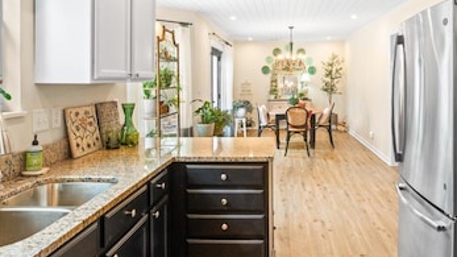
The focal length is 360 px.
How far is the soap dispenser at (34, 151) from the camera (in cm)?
189.1
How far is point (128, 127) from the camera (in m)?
2.717
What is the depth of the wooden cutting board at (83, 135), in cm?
241.6
